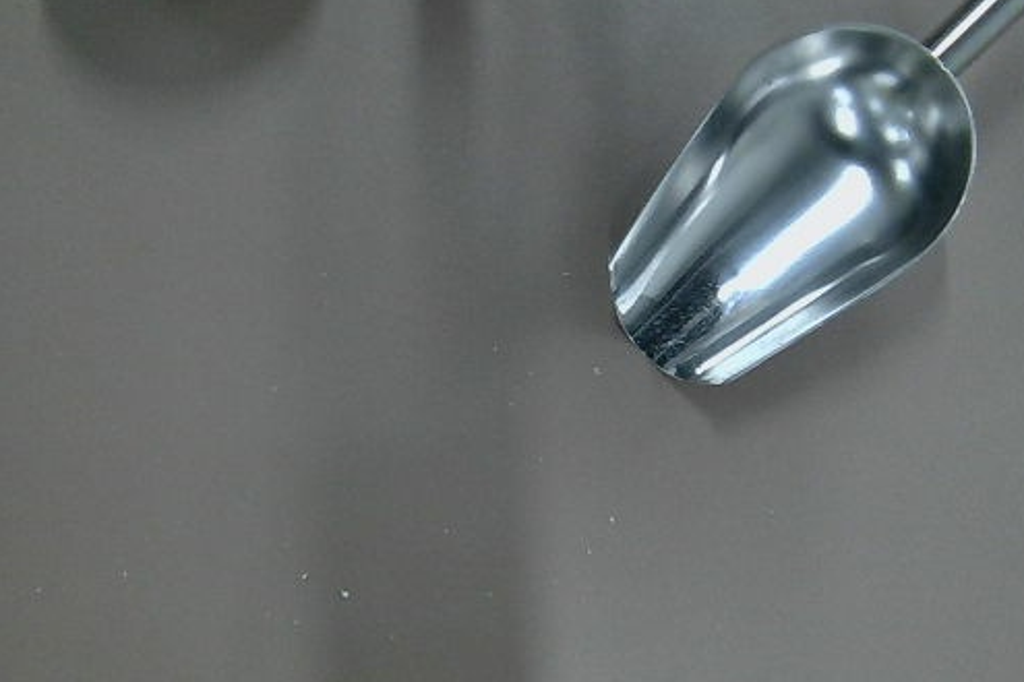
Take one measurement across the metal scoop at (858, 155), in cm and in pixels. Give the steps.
Real size ≈ 9.4 cm
Edges: (752, 66), (944, 226)
Apparent size = √((944 − 752)² + (226 − 66)²) = 250 px
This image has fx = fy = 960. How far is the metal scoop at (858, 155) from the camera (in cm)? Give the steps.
Depth = focal length × real size ÷ apparent size = 960 × 9.4 ÷ 250 = 36.1 cm
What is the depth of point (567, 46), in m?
0.41
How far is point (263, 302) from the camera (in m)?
0.42
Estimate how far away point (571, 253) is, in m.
0.40
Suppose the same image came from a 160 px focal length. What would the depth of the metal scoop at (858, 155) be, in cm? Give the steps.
Depth = focal length × real size ÷ apparent size = 160 × 9.4 ÷ 250 = 6.0 cm
